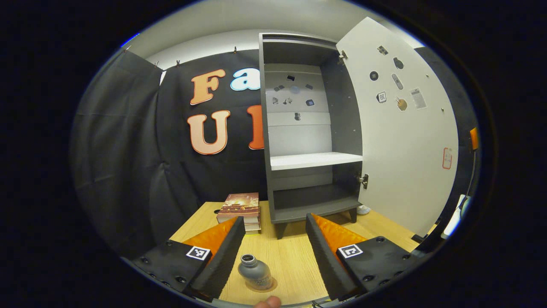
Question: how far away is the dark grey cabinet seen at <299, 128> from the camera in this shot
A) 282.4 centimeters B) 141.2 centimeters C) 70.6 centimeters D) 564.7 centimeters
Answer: C

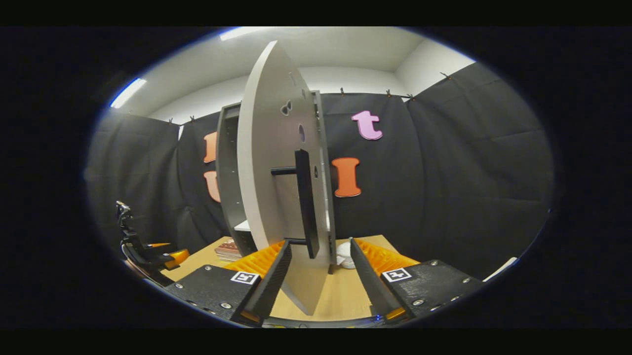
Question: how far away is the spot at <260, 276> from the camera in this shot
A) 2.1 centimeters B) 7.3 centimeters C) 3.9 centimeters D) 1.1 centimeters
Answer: B

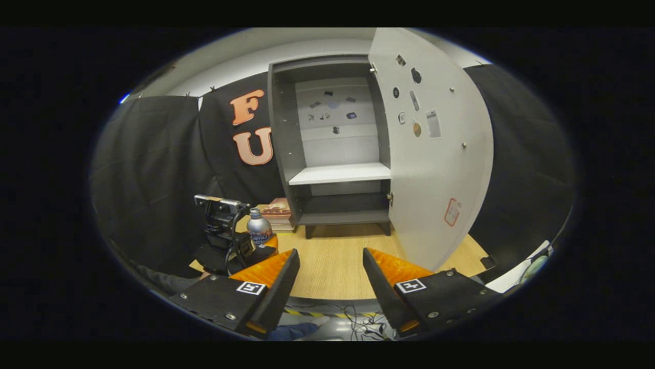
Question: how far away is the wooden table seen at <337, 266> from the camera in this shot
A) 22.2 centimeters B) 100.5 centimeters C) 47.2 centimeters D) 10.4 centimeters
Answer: C

